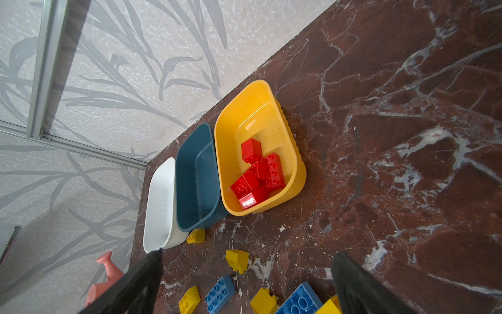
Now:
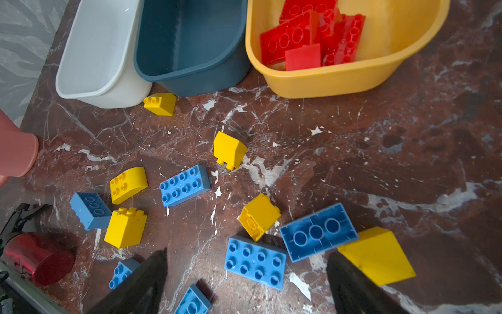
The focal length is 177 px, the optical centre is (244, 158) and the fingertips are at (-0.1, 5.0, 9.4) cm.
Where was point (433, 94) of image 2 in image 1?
[335, 183]
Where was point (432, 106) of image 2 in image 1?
[337, 191]
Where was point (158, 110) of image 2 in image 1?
[195, 242]
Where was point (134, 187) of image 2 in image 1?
[192, 303]
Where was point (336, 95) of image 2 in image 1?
[284, 201]
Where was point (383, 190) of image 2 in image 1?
[332, 262]
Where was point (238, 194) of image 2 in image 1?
[251, 290]
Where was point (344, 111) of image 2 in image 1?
[292, 209]
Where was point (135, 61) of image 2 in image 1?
[177, 222]
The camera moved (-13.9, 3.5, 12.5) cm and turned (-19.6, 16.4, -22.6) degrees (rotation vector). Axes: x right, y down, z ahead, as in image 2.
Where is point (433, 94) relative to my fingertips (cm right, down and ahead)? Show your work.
In image 1: (335, 183)
Lens distortion: small
Without the rotation = (335, 183) rotated by (19.6, -16.4, 22.6) degrees = (274, 144)
Disparity in x = 274 - 433 = -159 px
Pixels from centre = 274 - 244 = 30 px
Depth = (focal length * move right - pixels from centre * move ahead) / disparity = (177 * (-13.9) - 30 * 12.5) / (-159) = (-2460.3 - 375) / (-159) = -2835.3 / (-159) = 17.8 cm
Right of the camera ≈ 19.0 cm
Down from the camera ≈ -6.0 cm
Offset = (right, down, depth) - fingertips = (19.0, -6.0, 17.8) - (-0.1, 5.0, 9.4) = (19.1, -11.0, 8.4) cm
Between the fingers? no
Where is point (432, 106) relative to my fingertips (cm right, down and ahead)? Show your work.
In image 1: (337, 191)
Lens distortion: small
Without the rotation = (337, 191) rotated by (19.6, -16.4, 22.6) degrees = (273, 151)
Disparity in x = 273 - 432 = -159 px
Pixels from centre = 273 - 244 = 29 px
Depth = (focal length * move right - pixels from centre * move ahead) / disparity = (177 * (-13.9) - 29 * 12.5) / (-159) = (-2460.3 - 362.5) / (-159) = -2822.8 / (-159) = 17.8 cm
Right of the camera ≈ 19.0 cm
Down from the camera ≈ -4.8 cm
Offset = (right, down, depth) - fingertips = (19.0, -4.8, 17.8) - (-0.1, 5.0, 9.4) = (19.1, -9.8, 8.4) cm
Between the fingers? no
